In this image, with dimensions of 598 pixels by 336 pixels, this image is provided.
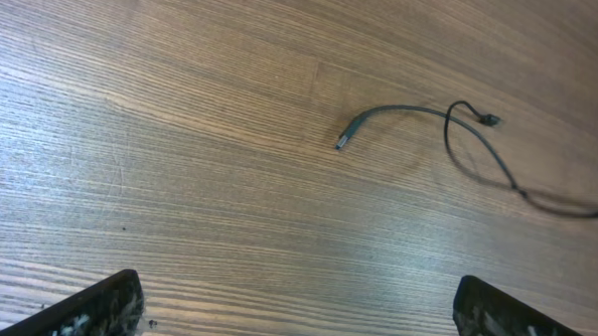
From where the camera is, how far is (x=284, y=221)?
11.53 inches

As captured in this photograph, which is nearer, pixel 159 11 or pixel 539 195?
pixel 159 11

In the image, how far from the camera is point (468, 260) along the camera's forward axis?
1.182 feet

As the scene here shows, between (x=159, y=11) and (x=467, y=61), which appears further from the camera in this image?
(x=467, y=61)

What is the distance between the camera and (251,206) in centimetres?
28.4

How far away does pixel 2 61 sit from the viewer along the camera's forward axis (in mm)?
235

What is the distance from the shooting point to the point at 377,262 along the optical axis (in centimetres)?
32.0

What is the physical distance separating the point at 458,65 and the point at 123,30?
0.352 m

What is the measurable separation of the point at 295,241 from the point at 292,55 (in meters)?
0.175

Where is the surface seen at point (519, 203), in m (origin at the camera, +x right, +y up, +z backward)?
(0.274, -0.044, -0.397)

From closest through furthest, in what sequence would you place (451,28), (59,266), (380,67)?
(59,266)
(380,67)
(451,28)

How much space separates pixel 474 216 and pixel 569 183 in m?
0.180

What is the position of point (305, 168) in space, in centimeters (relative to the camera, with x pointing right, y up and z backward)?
(0.6, -0.1, -30.5)

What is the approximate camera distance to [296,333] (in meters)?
0.286

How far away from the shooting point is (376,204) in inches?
12.85

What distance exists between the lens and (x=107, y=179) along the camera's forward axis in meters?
0.249

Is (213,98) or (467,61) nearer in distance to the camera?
(213,98)

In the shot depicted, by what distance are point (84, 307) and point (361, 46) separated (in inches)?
13.07

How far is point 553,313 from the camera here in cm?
39.9

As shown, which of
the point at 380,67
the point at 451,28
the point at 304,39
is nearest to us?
the point at 304,39

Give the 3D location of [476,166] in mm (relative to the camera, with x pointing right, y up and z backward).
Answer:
(208, 2, -378)

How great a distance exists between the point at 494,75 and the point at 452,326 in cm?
30.3

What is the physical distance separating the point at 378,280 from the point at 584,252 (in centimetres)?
32.8
